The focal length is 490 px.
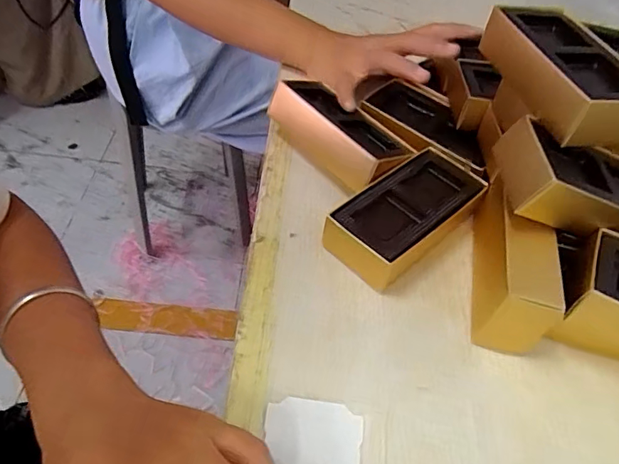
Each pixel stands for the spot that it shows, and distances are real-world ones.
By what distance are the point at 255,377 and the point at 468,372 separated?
0.126 metres

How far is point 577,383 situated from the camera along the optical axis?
29.3cm

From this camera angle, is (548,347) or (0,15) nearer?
(548,347)

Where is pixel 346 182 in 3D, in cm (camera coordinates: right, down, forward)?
(2.7, -3.6, 35.9)

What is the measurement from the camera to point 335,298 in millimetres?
316

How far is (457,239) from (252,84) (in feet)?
1.628

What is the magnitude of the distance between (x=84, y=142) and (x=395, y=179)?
1.316 m

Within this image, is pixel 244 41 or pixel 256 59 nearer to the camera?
pixel 244 41

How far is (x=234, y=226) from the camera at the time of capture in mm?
1282

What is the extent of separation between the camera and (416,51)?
1.287 ft

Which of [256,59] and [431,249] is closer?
[431,249]

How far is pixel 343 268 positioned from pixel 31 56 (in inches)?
52.62

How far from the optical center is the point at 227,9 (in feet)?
1.549

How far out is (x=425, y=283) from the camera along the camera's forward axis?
1.087 feet

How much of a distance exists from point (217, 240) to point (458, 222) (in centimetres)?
95.1

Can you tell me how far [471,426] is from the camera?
0.269 meters

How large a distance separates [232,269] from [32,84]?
836 mm

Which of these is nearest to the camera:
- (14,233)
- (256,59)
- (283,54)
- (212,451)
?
(212,451)

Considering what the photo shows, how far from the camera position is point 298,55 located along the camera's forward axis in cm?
47.4

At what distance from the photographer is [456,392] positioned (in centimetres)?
28.1

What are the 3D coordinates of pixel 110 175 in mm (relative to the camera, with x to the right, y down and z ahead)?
(-556, -156, 1358)

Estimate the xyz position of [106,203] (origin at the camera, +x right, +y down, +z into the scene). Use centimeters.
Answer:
(-54.6, -7.7, 131.4)

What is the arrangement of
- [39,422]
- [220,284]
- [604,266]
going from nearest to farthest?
[39,422]
[604,266]
[220,284]
